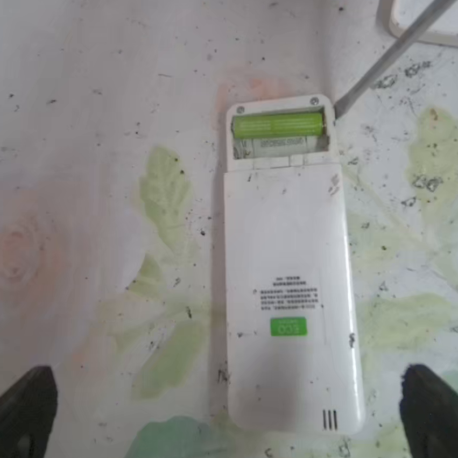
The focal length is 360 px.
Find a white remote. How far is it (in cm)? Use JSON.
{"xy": [286, 274], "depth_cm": 15.7}
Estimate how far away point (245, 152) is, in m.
0.19
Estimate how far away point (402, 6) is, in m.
0.19
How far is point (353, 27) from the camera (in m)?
0.20
